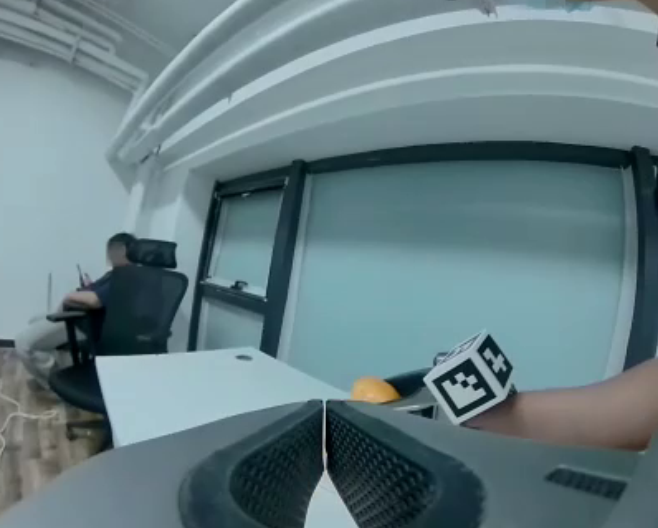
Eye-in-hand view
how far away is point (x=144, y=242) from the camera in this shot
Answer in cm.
134.6
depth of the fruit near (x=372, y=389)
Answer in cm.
34.3
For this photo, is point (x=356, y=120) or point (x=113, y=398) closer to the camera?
point (x=113, y=398)
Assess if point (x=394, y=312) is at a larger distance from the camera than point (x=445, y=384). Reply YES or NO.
YES
